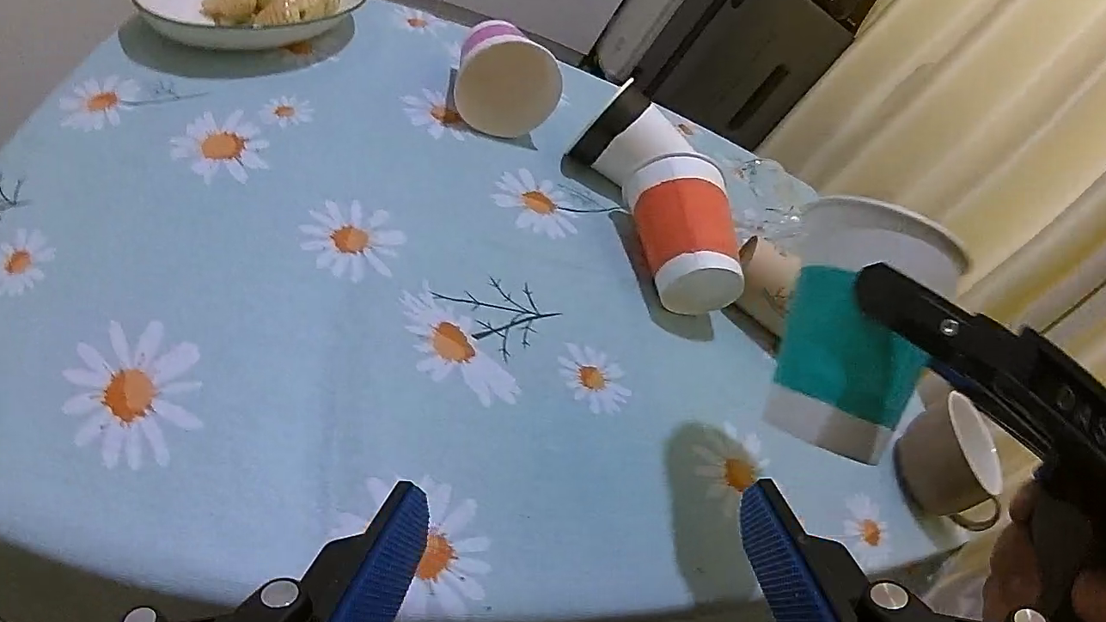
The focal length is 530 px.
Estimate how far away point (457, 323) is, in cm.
25.3
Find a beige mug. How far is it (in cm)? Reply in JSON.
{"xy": [945, 452], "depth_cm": 34.6}
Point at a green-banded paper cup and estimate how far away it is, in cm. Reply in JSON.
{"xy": [845, 378], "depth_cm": 17.3}
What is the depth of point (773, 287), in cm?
35.2
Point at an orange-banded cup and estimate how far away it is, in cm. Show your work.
Pixel: (678, 199)
Endpoints: (663, 158), (714, 309)
Apparent size = √((714 − 663)² + (309 − 158)²) = 159 px
Actual size ≈ 10.6 cm
Distance = focal length × actual size ÷ apparent size = 530 × 10.6 ÷ 159 = 35.3 cm
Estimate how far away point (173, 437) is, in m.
0.15
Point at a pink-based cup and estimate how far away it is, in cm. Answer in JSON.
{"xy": [506, 91], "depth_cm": 33.1}
